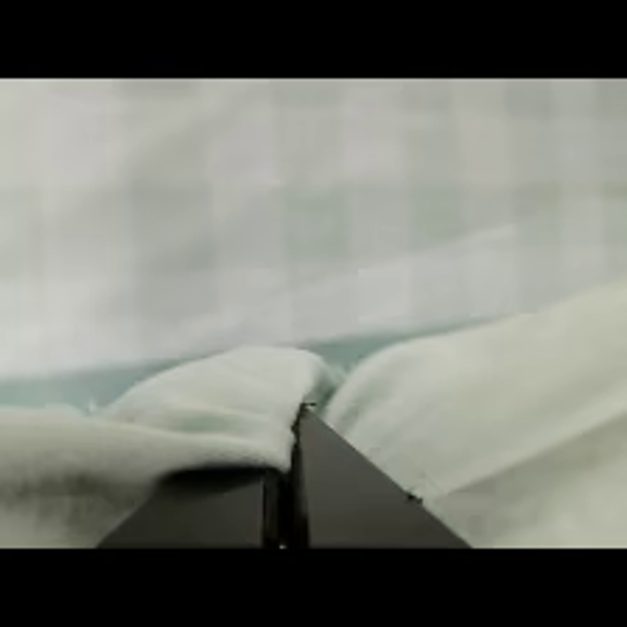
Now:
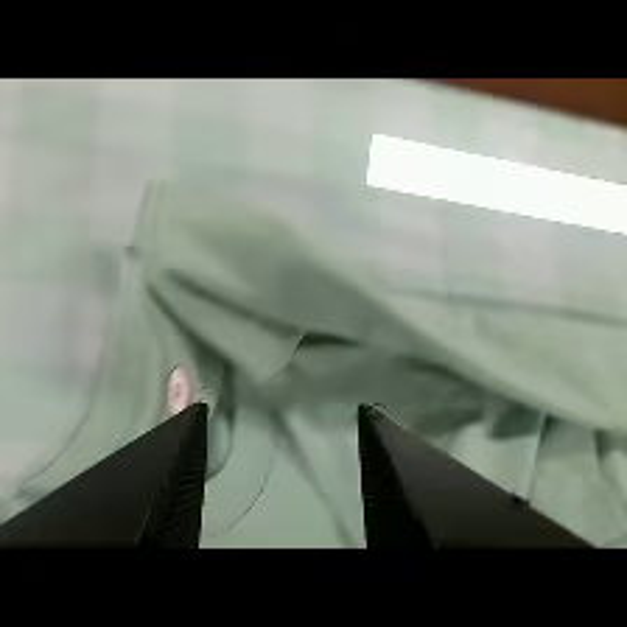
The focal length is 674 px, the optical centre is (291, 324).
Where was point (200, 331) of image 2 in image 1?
out of view
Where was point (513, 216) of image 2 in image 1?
out of view
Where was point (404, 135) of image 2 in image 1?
out of view
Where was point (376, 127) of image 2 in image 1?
out of view
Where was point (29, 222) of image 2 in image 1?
out of view
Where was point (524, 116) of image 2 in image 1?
out of view
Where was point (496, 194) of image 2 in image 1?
out of view
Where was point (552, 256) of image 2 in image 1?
out of view
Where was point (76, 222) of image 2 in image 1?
out of view
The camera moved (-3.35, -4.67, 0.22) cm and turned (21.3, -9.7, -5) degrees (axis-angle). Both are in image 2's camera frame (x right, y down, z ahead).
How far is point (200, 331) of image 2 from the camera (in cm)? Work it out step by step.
Match in image 1: out of view, so can't triangulate
Estimated depth ~ 32.5 cm
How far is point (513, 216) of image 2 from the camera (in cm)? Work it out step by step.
Match in image 1: out of view, so can't triangulate
Estimated depth ~ 40.8 cm
